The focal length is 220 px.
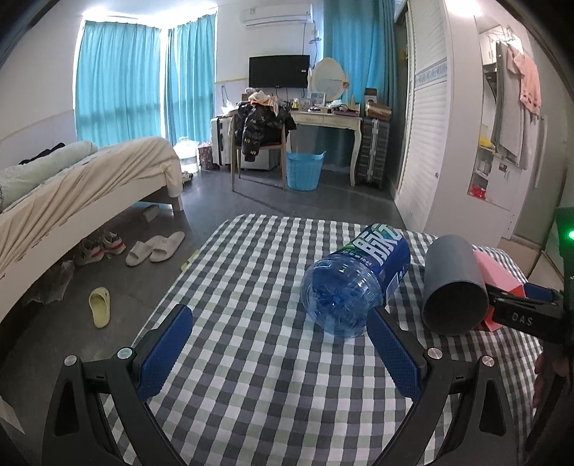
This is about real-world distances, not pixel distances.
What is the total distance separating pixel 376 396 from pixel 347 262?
10.9 centimetres

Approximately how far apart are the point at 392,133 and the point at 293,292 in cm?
231.5

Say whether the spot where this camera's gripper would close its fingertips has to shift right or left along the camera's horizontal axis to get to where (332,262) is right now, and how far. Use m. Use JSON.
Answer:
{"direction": "right", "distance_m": 0.041}

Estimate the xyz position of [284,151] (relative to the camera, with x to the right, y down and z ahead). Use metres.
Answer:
(0.051, -0.781, 1.709)

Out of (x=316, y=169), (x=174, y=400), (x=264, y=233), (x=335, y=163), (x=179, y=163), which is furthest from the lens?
(x=335, y=163)

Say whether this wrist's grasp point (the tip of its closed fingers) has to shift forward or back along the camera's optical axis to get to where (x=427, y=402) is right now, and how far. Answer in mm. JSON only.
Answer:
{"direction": "back", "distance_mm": 90}

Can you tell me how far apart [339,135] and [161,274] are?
221.3cm

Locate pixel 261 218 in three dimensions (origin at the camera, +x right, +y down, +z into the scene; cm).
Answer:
(-2.7, -4.4, 35.1)

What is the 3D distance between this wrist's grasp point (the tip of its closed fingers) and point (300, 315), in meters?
0.07

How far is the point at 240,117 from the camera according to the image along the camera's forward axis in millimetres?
1434

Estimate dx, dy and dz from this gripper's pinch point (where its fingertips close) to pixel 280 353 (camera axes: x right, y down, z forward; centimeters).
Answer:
(0.1, 5.2, 3.2)

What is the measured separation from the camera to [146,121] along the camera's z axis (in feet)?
8.06

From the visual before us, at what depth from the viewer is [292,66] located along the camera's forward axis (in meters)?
1.89

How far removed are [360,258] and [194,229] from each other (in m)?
1.33

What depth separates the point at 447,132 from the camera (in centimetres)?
72.0

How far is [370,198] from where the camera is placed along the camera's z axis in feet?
6.14

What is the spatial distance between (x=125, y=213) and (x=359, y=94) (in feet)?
8.59

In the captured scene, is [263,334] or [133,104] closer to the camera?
[263,334]

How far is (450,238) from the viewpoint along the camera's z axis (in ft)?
0.62

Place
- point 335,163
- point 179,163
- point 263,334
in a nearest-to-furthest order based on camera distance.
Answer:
point 263,334 → point 179,163 → point 335,163

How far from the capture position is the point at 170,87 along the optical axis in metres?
2.48

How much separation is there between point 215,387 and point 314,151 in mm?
2648

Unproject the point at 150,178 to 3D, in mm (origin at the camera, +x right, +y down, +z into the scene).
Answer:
(-812, -429, 1185)

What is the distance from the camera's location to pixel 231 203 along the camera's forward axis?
1.68 m

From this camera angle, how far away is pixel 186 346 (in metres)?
0.16

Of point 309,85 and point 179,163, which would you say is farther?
point 309,85

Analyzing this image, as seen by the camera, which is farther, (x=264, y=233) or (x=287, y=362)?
(x=264, y=233)
